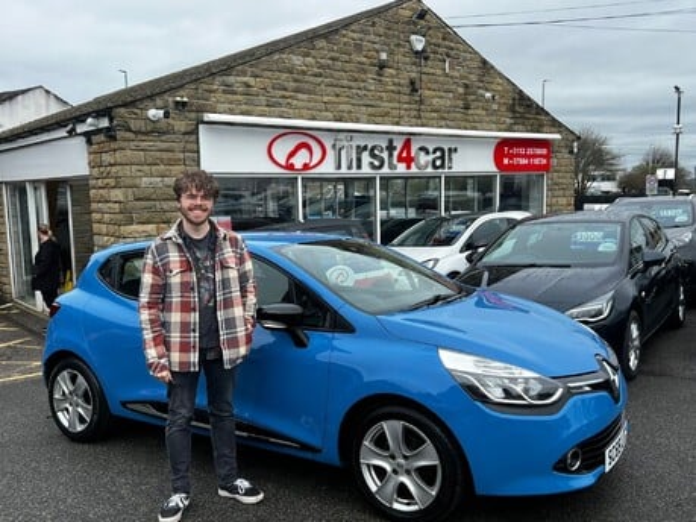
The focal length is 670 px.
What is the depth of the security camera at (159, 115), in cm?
849.2
